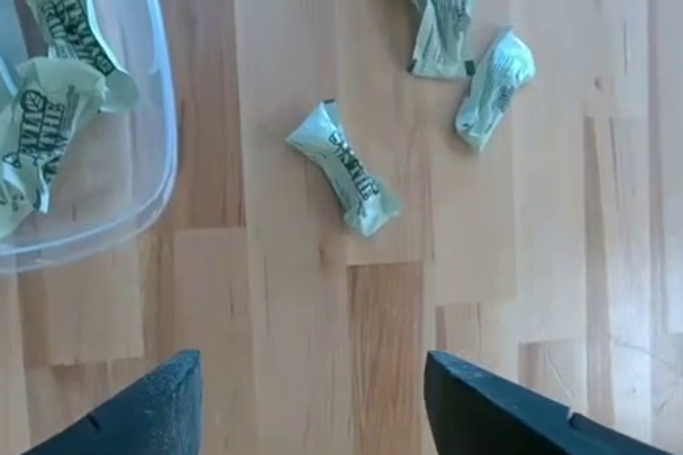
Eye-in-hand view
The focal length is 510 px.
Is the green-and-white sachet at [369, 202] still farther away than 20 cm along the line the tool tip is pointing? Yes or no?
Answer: no
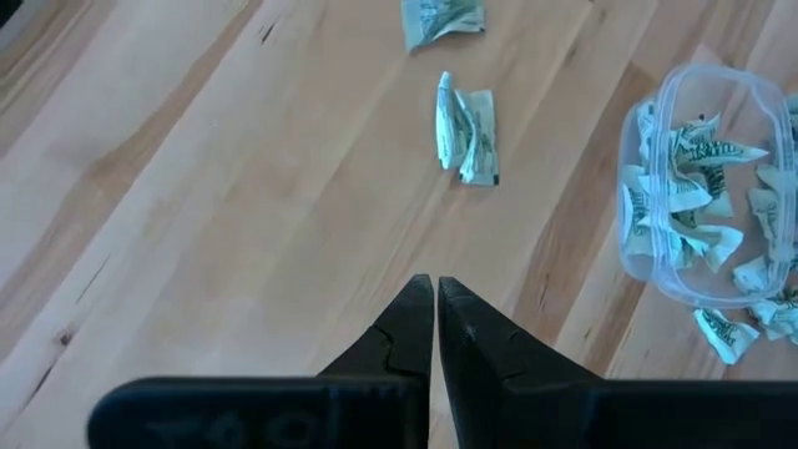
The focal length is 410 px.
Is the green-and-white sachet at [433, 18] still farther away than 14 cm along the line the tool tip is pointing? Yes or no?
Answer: yes
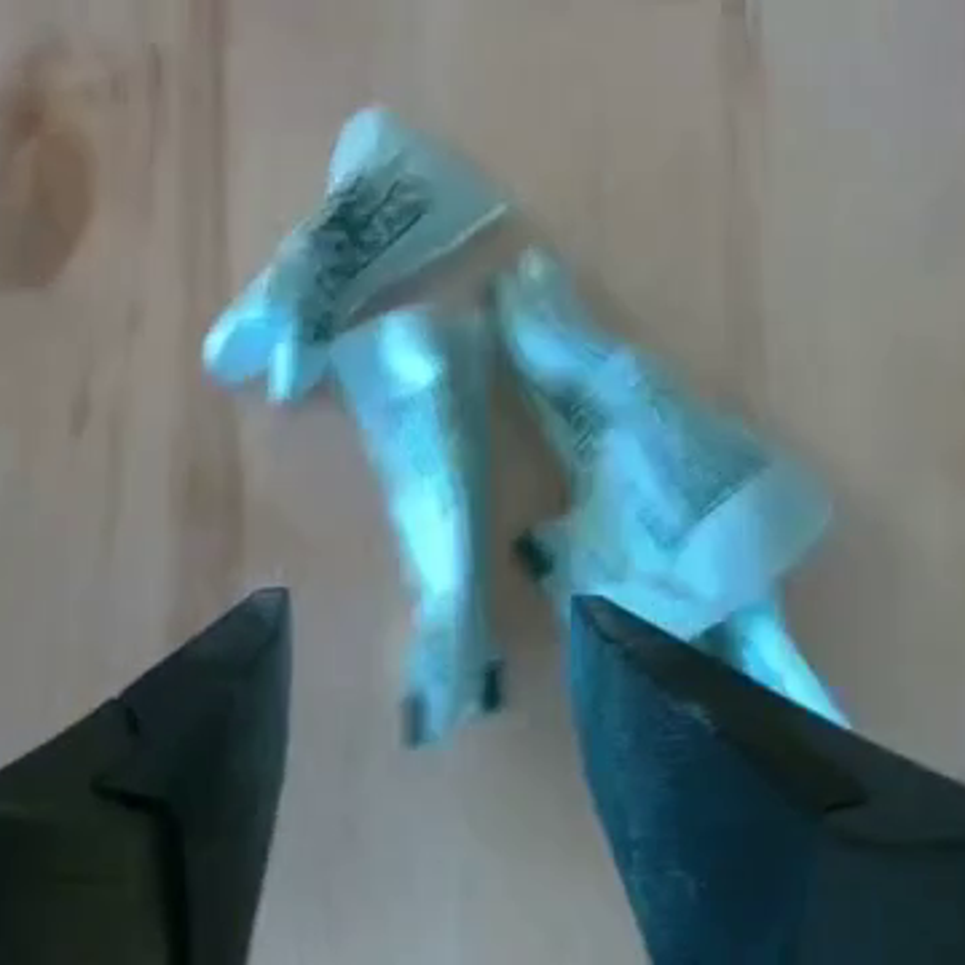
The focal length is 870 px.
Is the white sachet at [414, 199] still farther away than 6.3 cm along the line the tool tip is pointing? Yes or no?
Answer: no
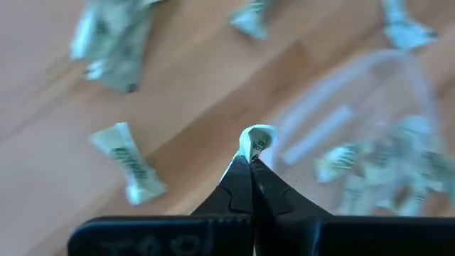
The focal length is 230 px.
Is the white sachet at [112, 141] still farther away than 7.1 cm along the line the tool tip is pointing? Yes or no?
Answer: no
